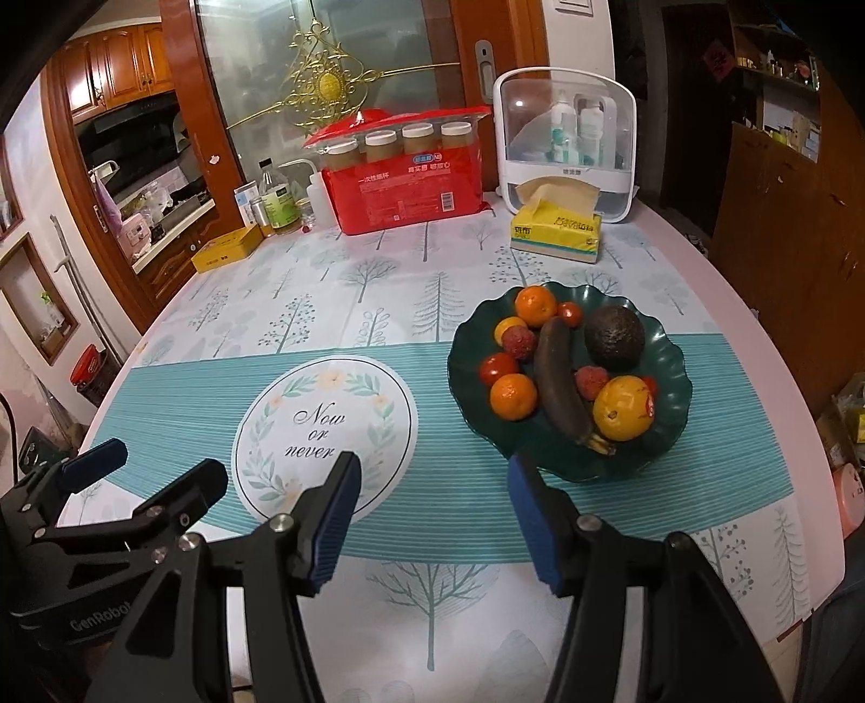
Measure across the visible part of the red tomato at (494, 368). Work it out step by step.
Real size ~ 3.5 cm
Edge pixels: (479, 376), (514, 359)
Size in pixels = sqrt((514 - 479)**2 + (376 - 359)**2) = 39 px
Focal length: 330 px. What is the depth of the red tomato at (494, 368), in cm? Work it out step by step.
Distance from the camera = focal length * real size / size in pixels = 330 * 3.5 / 39 = 29.6 cm
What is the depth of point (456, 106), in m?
0.568
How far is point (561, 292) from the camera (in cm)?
35.8
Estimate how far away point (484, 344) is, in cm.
33.4
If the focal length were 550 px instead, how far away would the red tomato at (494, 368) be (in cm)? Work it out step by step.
Distance from the camera = focal length * real size / size in pixels = 550 * 3.5 / 39 = 49.4 cm
